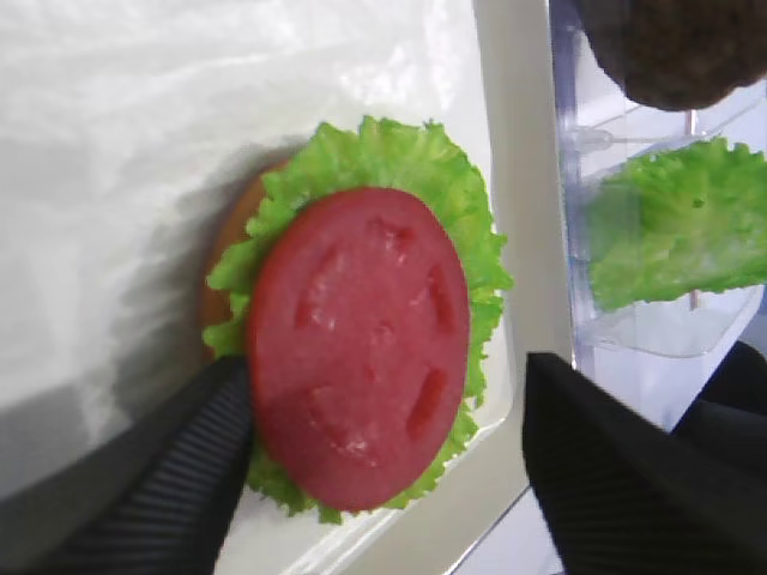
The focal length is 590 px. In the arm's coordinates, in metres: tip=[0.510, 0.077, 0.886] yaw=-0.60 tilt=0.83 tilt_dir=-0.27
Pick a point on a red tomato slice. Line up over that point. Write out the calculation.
Red tomato slice: pixel (357, 340)
Going straight down, the gripper lands at: (306, 367)
Error right in the picture ~ 0.017 m
Error up in the picture ~ 0.003 m
Picture right, in the arm's axes = (cos(yaw), sin(yaw)) = (cos(-0.60), sin(-0.60)) = (0.825, -0.565)
Picture up, in the arm's axes = (-sin(yaw), cos(yaw)) = (0.565, 0.825)
Move = error right * picture right + error up * picture up = 0.017 * (0.825, -0.565) + 0.003 * (0.565, 0.825) = (0.016, -0.007) m
New position = tip + move = (0.510, 0.077) + (0.016, -0.007) = (0.526, 0.070) m
Distance to move = sqrt(0.016**2 + (-0.007)**2) = 0.017 m
Lined up already (within 0.02 m)? 0.017 < 0.02, so yes
